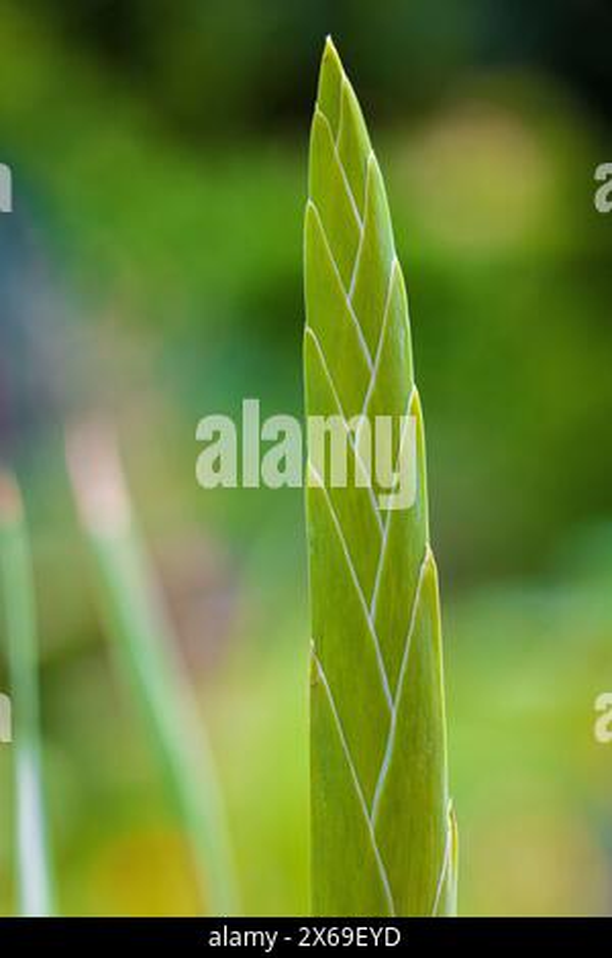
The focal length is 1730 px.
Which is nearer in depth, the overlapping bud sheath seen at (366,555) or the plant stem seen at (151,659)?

The overlapping bud sheath is closer to the camera.

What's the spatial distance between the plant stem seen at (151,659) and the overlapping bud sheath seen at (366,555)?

Estimated: 146 millimeters.

